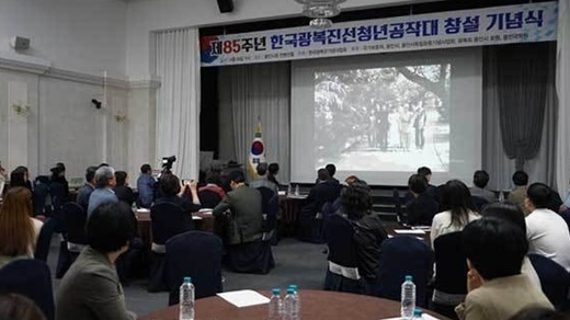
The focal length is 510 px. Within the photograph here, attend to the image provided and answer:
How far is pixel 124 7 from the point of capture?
1060cm

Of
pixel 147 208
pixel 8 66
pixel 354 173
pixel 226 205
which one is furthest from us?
pixel 354 173

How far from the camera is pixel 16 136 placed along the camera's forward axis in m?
8.35

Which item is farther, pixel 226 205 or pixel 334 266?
pixel 226 205

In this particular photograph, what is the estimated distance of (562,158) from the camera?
24.3ft

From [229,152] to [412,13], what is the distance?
5435 mm

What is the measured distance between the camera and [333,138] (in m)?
10.2

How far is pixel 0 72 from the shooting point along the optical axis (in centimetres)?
808

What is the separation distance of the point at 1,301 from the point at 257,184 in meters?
5.90

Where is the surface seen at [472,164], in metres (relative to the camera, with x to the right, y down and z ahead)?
(3.37, 0.09, 8.97)

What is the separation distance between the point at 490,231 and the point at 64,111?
29.5ft

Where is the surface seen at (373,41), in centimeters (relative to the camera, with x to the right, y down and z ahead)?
(149, -201, 852)

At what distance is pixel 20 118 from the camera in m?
8.40

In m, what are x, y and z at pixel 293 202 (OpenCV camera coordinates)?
(0.13, 0.66, 7.88)

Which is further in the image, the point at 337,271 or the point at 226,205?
the point at 226,205

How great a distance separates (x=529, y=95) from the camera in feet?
29.0

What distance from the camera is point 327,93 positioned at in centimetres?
1018

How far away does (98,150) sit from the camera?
9.98 m

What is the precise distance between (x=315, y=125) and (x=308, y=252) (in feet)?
13.3

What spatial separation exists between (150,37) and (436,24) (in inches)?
227

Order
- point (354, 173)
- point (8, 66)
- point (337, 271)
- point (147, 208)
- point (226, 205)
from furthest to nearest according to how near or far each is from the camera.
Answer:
point (354, 173) > point (8, 66) > point (147, 208) > point (226, 205) > point (337, 271)

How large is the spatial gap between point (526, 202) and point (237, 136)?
347 inches

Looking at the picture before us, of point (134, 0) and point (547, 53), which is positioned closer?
point (547, 53)
